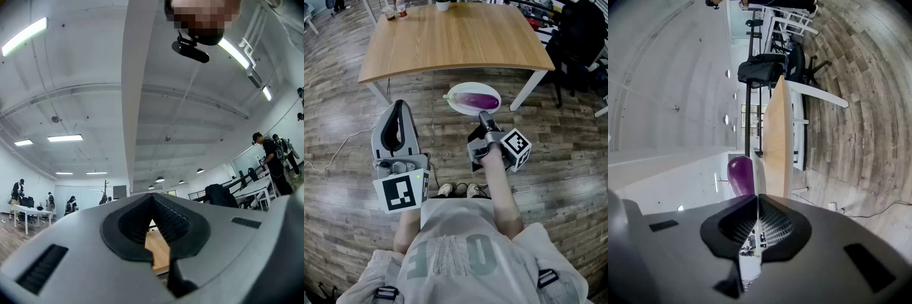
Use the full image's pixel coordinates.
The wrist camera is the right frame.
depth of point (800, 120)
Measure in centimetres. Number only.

118.2

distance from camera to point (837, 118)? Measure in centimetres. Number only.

71.5

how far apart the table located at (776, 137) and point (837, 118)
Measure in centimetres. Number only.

72.4

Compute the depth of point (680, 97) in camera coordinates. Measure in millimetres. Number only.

2264

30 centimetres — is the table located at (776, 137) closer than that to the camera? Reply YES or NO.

NO

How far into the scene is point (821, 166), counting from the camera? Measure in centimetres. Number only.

96.7

